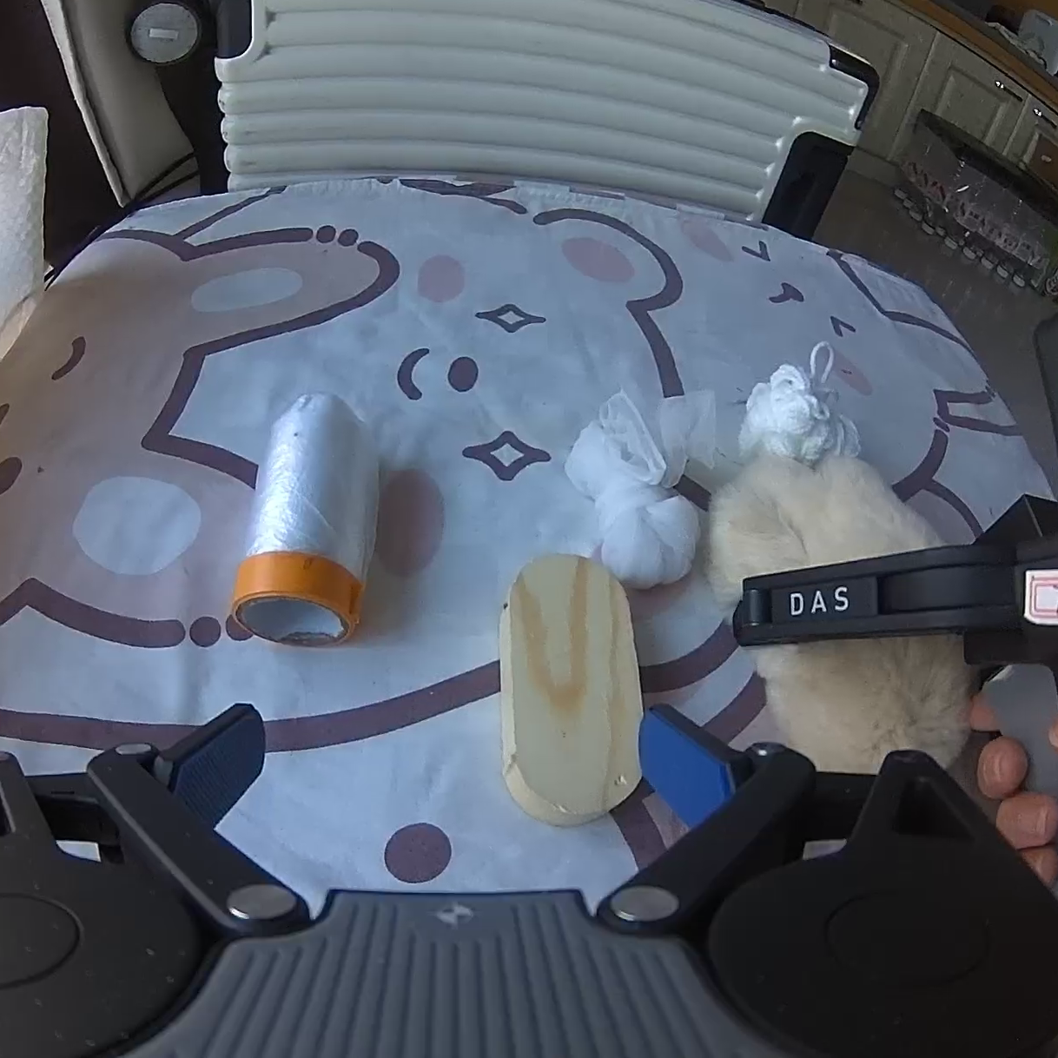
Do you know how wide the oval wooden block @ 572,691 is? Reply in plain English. 4.7 cm
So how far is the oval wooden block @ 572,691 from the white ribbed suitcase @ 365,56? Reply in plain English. I get 39.9 cm.
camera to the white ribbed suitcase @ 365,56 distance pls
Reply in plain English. Close to 32.2 cm.
